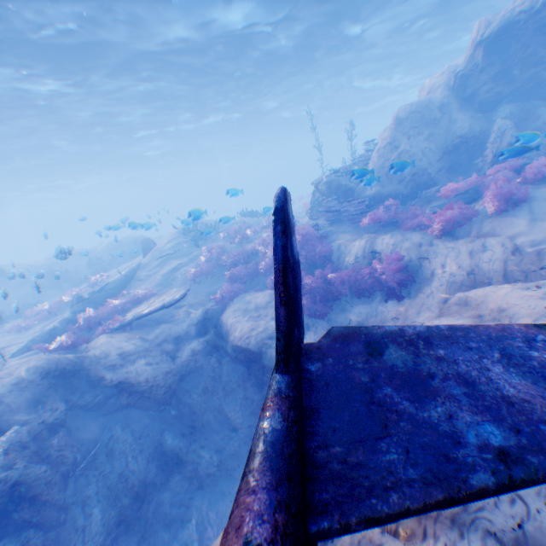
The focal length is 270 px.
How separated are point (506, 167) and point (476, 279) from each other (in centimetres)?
529

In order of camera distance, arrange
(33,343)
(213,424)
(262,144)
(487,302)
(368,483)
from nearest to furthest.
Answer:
(368,483) → (487,302) → (213,424) → (33,343) → (262,144)

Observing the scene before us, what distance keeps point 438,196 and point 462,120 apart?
13.4 ft

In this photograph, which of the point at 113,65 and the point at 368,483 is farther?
the point at 113,65

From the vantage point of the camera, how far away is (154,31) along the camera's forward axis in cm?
1384

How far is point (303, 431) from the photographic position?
6.00ft

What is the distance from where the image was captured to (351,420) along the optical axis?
6.12 ft

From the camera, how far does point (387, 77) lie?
29.4 m

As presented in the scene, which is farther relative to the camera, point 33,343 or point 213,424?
point 33,343

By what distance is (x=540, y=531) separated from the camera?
206 centimetres

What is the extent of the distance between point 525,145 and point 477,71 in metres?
7.90

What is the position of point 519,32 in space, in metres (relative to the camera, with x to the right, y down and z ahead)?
(9.45, -9.19, 10.45)

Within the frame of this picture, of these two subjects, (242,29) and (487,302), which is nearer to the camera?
(487,302)

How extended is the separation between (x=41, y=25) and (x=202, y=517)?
20.5 m

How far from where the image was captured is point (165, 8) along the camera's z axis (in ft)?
40.9

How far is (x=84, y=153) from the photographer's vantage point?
3036cm

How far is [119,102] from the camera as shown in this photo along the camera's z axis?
803 inches

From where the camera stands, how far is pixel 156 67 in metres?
17.0

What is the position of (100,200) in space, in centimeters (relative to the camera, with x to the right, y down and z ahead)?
(-4438, -1874, 7012)

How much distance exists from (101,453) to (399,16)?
2786 centimetres

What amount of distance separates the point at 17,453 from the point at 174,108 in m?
25.8

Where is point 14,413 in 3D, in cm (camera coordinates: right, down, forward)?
(-675, 366, 711)

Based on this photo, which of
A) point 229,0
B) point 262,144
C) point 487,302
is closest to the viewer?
point 487,302
